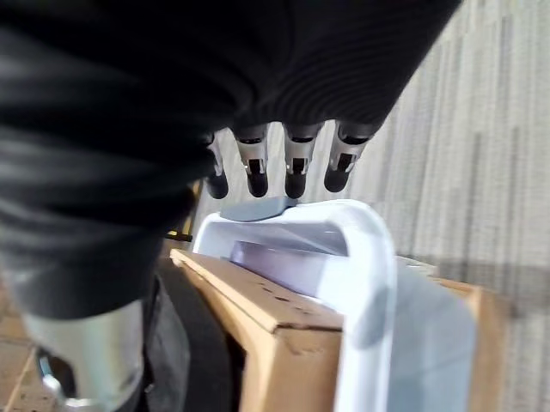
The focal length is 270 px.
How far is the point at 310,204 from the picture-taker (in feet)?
0.933

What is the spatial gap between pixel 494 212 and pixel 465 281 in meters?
0.152

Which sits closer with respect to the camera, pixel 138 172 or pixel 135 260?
pixel 138 172

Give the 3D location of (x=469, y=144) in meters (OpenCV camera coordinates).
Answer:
(0.462, -0.166, 0.601)

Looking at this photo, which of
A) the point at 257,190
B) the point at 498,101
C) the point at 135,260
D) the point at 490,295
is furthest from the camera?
the point at 498,101

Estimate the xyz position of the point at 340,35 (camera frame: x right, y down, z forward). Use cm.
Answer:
(1.8, -4.3, 6.3)

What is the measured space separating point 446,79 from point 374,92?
0.777 metres

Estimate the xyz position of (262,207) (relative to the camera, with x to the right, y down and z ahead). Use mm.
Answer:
(1, -15, 344)

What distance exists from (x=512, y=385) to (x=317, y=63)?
673 millimetres

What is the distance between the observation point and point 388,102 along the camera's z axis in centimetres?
9.5

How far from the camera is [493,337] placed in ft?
1.489

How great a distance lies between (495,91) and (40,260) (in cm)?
80.6

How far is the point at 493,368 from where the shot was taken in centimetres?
46.5

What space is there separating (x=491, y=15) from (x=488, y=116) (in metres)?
0.249

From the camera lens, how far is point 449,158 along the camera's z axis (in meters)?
0.628

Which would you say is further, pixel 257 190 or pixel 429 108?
pixel 429 108

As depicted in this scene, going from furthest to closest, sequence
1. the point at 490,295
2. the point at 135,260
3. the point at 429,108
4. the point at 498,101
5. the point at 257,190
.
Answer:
the point at 429,108 > the point at 498,101 > the point at 490,295 > the point at 257,190 > the point at 135,260

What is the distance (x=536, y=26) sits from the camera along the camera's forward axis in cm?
52.5

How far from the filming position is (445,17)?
66 mm

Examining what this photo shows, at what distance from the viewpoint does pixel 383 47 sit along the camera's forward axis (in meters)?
0.069

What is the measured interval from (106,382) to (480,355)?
0.534 metres

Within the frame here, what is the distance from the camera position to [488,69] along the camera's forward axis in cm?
59.2

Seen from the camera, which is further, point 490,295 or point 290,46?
point 490,295
